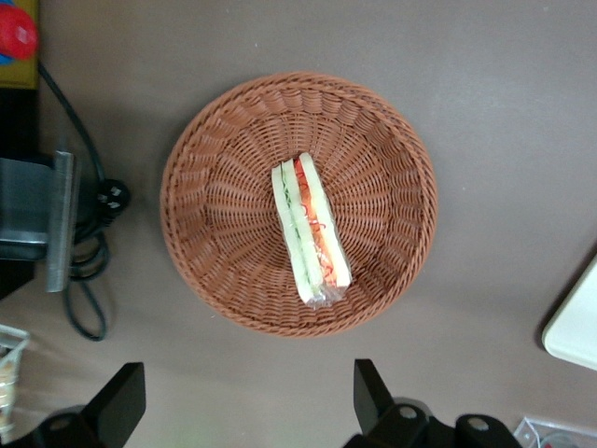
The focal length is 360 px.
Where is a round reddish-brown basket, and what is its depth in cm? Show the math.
Pixel: (201, 196)
Edges: (160, 204), (437, 204)
Apparent size = 437 - 160 = 277 px
Physical size ≈ 28.7 cm
Depth = focal length · physical size / apparent size = 360 · 28.7 / 277 = 37.3 cm
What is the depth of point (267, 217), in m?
0.42
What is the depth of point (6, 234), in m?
0.37
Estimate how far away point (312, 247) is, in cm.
34.0
